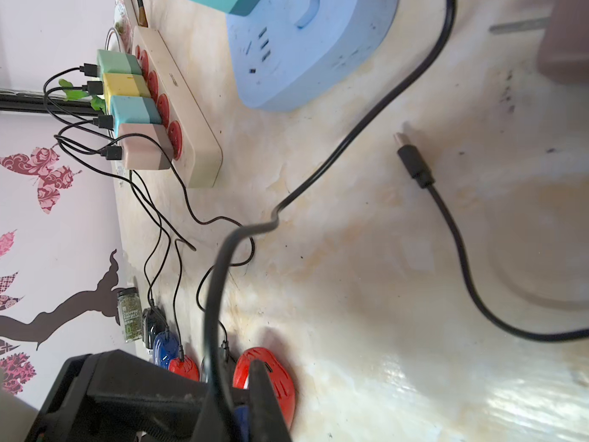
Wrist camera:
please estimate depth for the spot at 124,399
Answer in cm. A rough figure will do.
The depth is 11 cm.

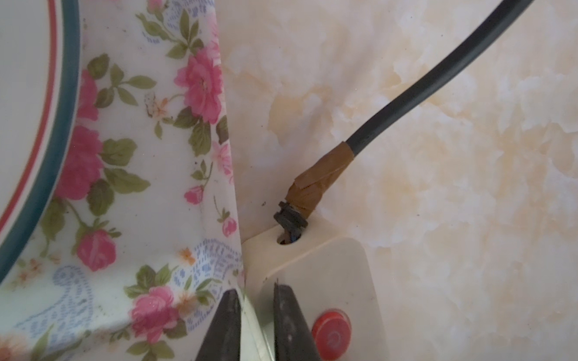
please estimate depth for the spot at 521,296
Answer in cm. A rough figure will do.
The depth is 21 cm.

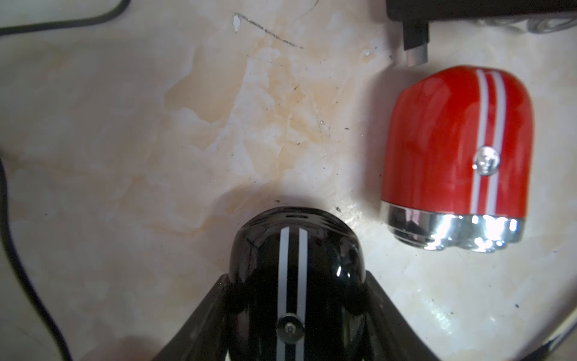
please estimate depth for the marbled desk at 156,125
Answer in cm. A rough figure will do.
The depth is 10 cm.

